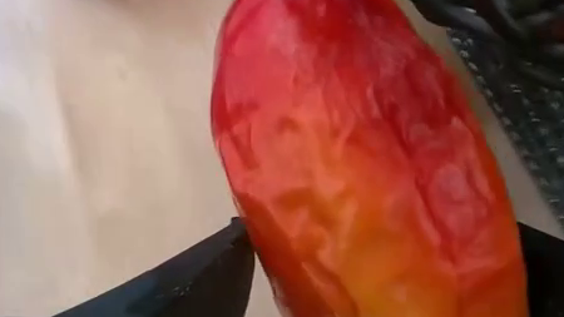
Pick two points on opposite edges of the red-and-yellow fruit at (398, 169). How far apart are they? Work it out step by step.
True span: about 5.1 cm
Edges: (248, 233), (483, 134)
Span in pixels = sqrt((483 - 248)^2 + (233 - 134)^2) = 255 px
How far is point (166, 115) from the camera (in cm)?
16.0
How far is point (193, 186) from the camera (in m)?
0.15
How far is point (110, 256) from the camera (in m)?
0.15
